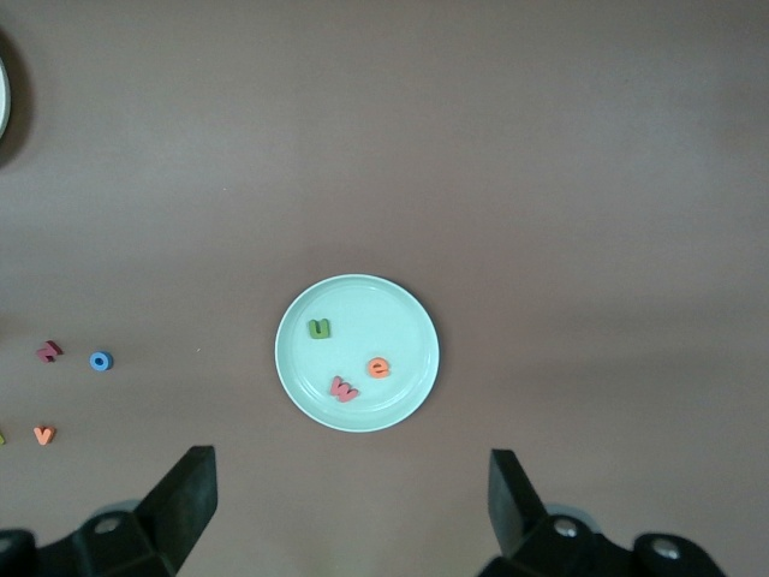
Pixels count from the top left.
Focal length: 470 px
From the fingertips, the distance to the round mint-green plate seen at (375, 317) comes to 40.8 cm.
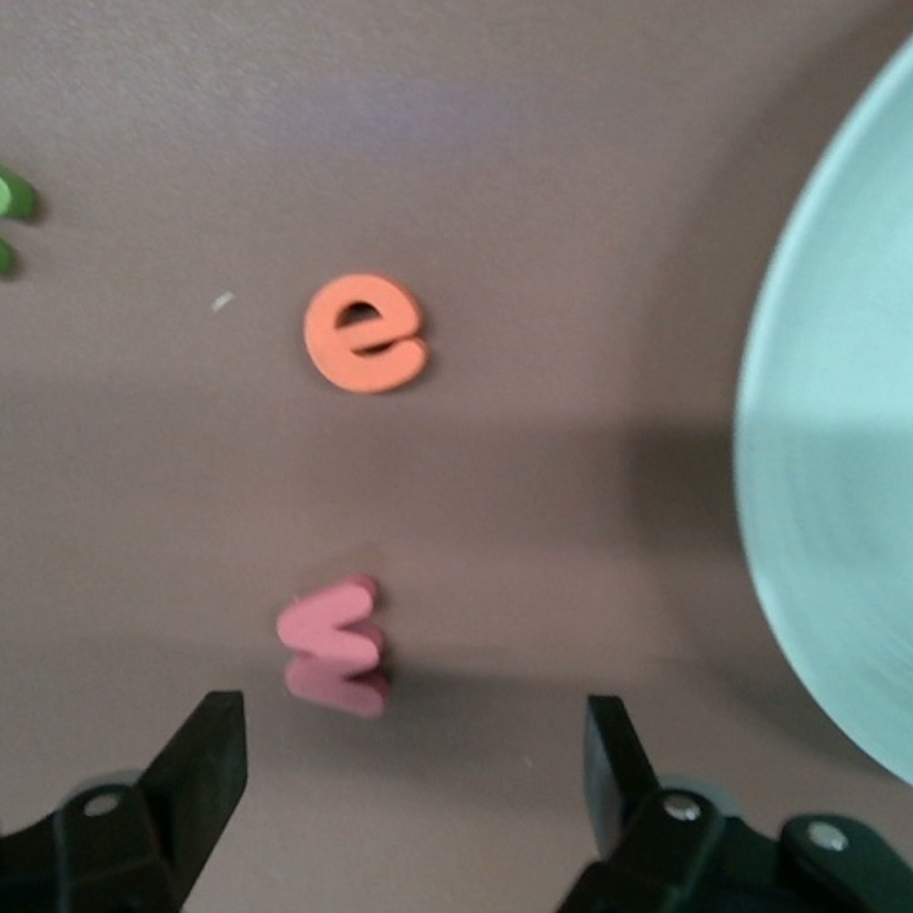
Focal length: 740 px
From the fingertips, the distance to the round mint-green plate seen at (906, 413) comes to 12.8 cm.
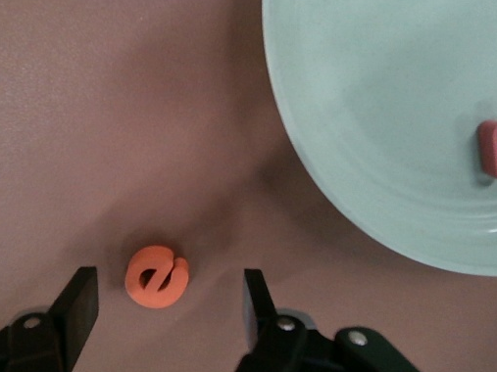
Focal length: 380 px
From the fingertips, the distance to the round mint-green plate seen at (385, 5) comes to 14.1 cm.
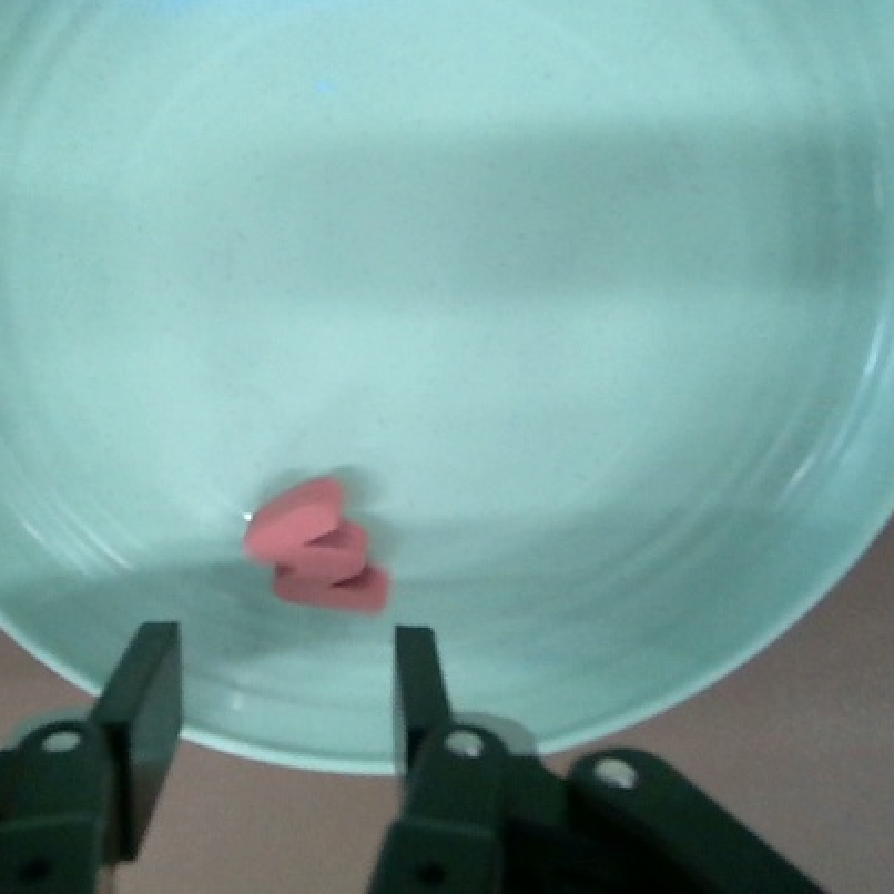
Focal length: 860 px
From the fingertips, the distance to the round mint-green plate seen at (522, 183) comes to 10.3 cm.
